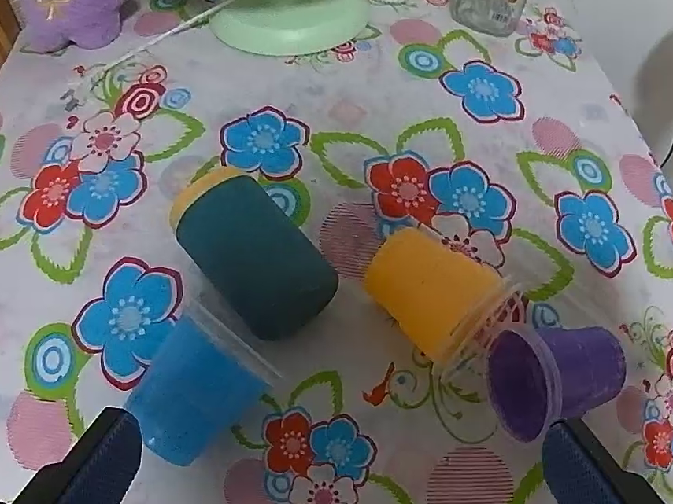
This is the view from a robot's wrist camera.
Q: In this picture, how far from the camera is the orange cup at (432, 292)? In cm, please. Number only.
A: 27.3
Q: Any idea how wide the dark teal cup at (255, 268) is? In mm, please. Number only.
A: 65
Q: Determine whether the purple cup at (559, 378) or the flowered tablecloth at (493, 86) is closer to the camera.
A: purple cup
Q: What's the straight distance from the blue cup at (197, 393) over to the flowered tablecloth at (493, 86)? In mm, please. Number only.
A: 397
